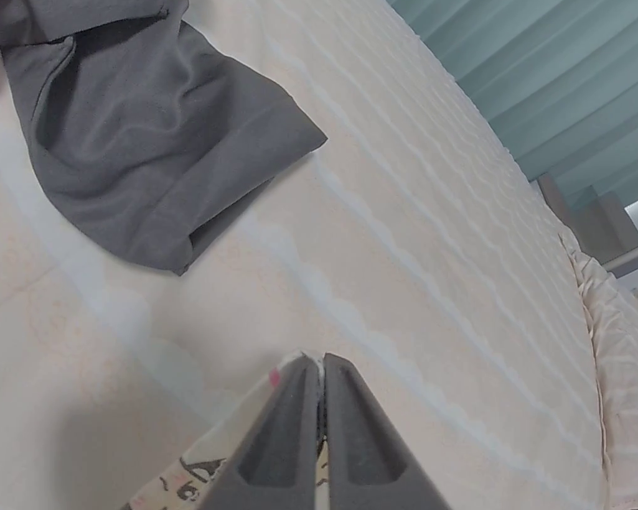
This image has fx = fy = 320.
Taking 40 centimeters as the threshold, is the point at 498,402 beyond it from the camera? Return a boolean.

False

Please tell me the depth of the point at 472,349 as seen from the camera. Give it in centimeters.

25.1

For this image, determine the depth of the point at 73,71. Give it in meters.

0.101

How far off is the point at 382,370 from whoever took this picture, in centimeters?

17.8

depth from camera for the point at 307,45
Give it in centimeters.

27.5

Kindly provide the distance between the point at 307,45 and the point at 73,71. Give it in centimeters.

23.8

